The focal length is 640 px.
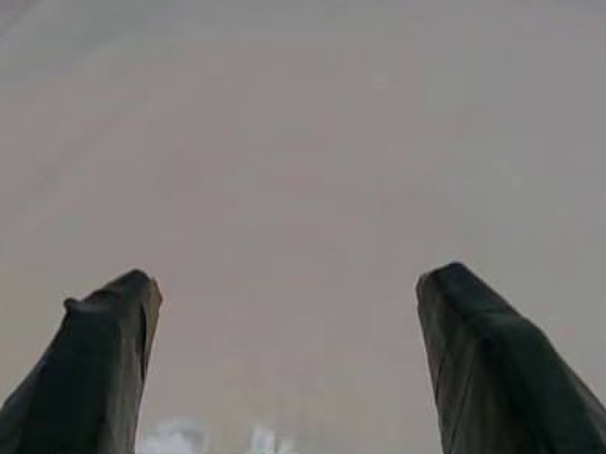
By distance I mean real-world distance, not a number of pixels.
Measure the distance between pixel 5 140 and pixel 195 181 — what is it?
0.582 feet

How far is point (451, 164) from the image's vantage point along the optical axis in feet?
1.71

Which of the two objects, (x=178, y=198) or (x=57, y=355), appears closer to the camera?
(x=57, y=355)

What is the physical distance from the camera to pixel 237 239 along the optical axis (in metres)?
0.45

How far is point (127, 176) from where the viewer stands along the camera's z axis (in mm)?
492

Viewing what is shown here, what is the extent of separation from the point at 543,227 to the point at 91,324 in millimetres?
438

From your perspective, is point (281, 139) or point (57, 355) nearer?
point (57, 355)

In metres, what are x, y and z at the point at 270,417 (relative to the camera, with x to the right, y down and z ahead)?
(-0.018, 0.103, 0.347)

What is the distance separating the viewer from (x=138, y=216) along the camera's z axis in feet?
1.51

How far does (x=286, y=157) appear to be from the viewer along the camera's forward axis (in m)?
0.52

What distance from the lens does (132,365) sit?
0.08m

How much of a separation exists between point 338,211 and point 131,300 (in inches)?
15.36

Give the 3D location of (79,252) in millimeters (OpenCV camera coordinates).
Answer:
(-156, 18, 430)

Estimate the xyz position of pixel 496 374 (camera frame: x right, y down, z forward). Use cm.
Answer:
(2.2, 1.7, 7.8)

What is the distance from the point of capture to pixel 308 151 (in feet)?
1.72

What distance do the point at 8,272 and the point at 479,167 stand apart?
362mm

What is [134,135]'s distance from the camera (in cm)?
53.2

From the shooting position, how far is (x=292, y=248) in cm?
44.3

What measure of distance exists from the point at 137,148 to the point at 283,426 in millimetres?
278

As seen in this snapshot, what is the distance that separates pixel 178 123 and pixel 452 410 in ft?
1.60

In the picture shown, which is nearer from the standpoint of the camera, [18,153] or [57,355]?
[57,355]
